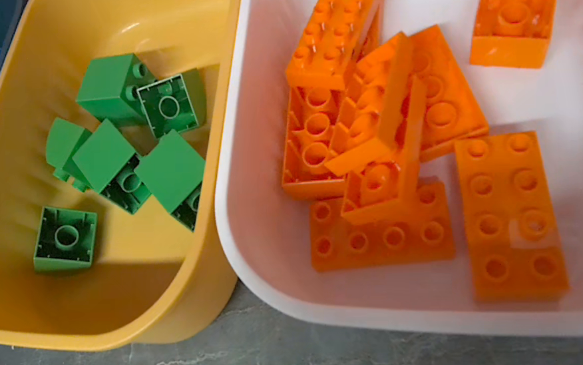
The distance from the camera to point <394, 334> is 0.20 metres.
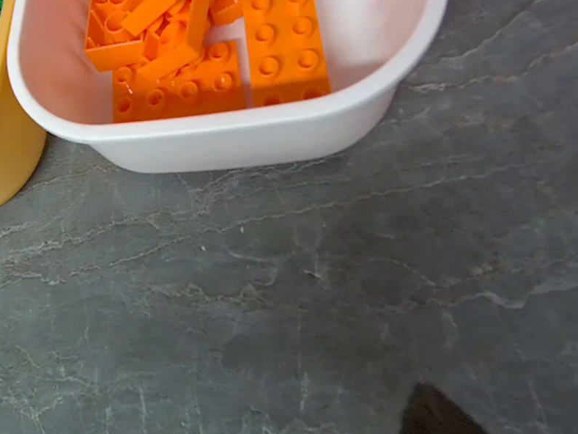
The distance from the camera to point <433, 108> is 0.23 metres.
